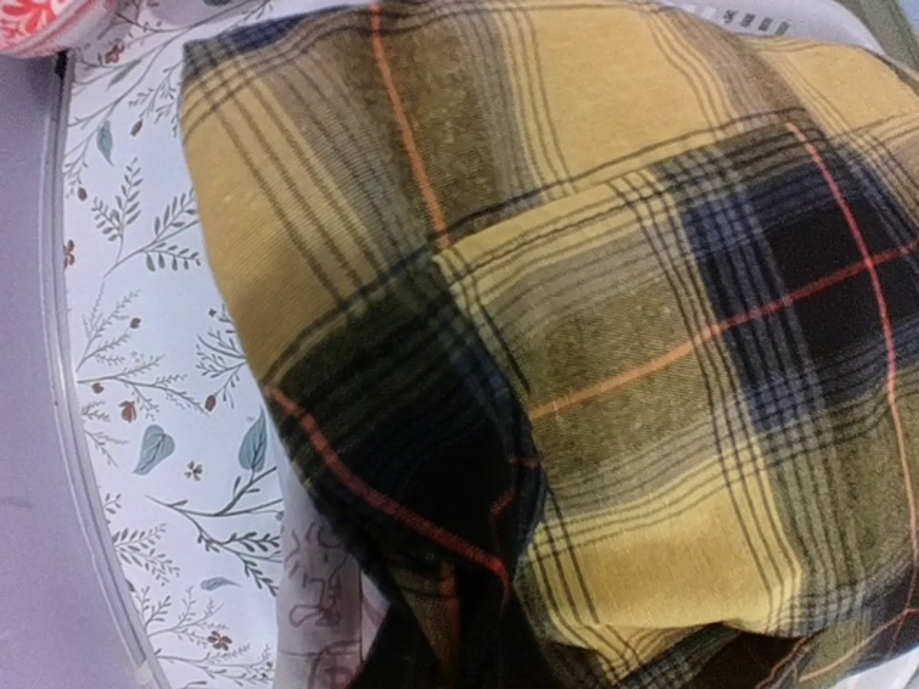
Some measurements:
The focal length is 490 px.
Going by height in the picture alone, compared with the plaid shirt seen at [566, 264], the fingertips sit lower.
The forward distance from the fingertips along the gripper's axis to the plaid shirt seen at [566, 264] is 23 mm.
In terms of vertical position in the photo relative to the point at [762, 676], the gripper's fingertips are further up.
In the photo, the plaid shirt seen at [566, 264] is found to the right of the gripper.
